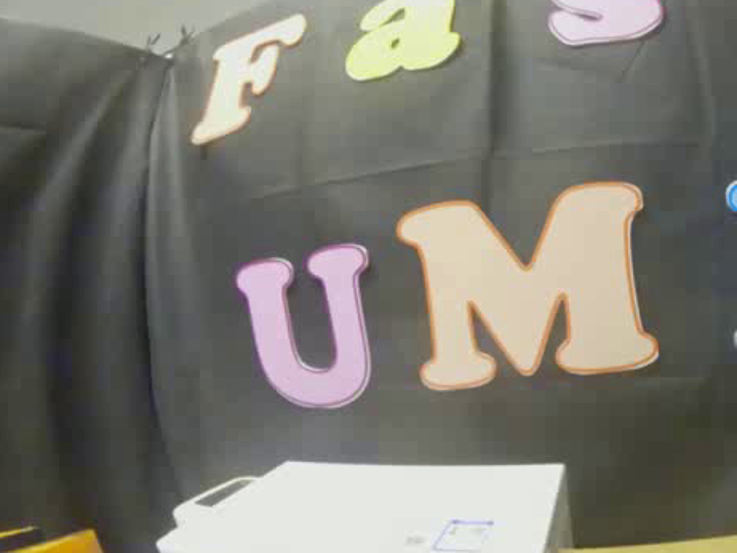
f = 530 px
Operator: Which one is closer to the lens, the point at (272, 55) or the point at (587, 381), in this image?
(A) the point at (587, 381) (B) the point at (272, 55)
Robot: (A) the point at (587, 381)
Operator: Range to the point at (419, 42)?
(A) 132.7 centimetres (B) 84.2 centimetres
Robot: (B) 84.2 centimetres
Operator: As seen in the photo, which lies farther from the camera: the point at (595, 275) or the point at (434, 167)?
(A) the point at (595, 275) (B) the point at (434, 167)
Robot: (B) the point at (434, 167)
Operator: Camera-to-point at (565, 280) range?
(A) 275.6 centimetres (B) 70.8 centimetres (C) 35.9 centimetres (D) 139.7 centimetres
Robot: (B) 70.8 centimetres
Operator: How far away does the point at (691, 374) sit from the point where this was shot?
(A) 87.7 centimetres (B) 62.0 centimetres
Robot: (B) 62.0 centimetres
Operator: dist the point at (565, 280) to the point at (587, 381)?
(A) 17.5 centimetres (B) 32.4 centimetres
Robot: (A) 17.5 centimetres
